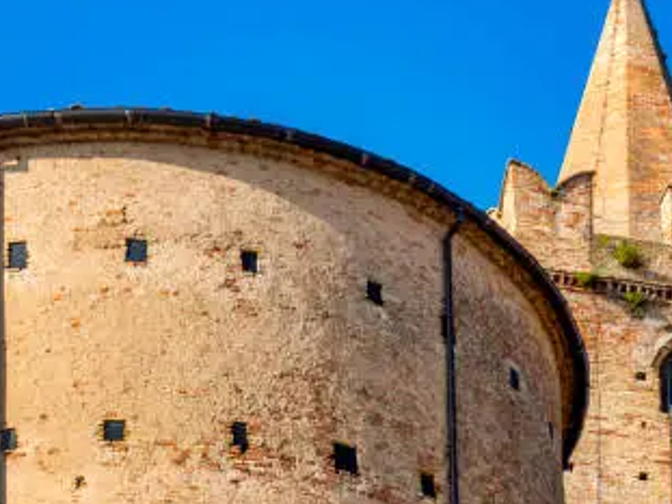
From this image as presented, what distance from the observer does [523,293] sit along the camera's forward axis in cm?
3846

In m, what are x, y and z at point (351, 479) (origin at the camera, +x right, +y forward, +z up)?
(0.15, 34.82, -2.18)

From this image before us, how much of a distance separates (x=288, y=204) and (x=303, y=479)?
3038 mm

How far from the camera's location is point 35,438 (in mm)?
34169

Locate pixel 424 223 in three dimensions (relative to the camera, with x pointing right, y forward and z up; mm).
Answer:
(905, 37082, 287)

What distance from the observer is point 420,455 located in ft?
117

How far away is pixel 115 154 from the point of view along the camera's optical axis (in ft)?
117

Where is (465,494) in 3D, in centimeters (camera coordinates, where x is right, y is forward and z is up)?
(128, 3586, -239)

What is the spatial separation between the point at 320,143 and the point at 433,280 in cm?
187

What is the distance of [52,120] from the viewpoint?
35656mm

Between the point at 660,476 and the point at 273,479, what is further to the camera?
the point at 660,476

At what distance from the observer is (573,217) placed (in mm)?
58807

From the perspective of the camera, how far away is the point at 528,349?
38292mm

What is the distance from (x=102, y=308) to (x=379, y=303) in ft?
9.81

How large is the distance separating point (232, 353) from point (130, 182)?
6.81 ft

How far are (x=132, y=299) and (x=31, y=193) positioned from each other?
5.26 feet

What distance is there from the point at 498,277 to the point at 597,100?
2594 centimetres

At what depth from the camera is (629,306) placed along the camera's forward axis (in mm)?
58449

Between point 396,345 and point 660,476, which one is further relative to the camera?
point 660,476

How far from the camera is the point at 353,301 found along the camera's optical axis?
35.9 meters

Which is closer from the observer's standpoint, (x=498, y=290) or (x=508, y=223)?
(x=498, y=290)
